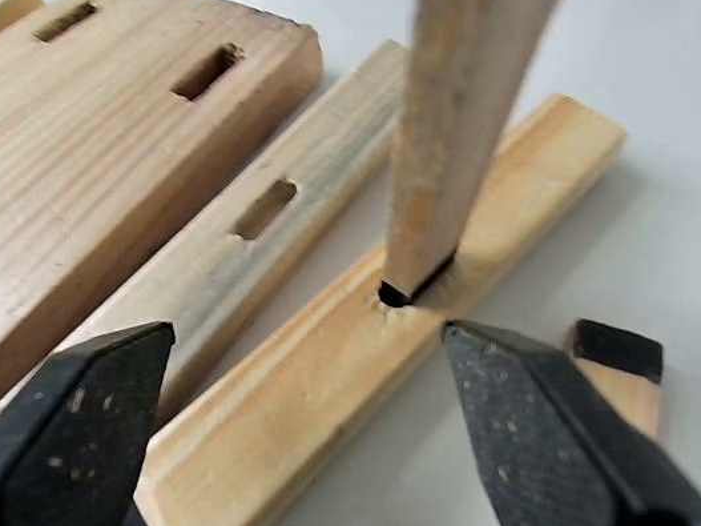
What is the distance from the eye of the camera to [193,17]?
207 mm

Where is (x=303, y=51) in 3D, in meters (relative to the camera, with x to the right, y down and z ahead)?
(-0.022, -0.096, 0.195)

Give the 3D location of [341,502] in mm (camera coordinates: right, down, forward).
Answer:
(-2, 67, 107)

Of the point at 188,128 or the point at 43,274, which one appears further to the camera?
the point at 188,128

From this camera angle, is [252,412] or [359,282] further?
[359,282]

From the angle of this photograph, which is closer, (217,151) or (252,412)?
(252,412)

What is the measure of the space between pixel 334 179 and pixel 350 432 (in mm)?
95

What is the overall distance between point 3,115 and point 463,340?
0.680 ft

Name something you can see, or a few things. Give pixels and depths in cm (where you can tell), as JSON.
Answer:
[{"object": "leg", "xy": [341, 406], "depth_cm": 11.0}, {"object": "crossbar", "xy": [463, 99]}]

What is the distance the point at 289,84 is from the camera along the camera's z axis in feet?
0.639

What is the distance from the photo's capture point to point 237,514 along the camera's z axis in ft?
0.311

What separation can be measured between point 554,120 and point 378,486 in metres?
0.151

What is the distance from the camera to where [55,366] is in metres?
0.060

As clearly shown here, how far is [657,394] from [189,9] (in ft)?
0.826

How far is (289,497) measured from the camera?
0.100m

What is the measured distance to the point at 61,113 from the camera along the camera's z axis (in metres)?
0.170

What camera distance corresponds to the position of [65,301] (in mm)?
128

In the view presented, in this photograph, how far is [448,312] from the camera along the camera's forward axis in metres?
0.125
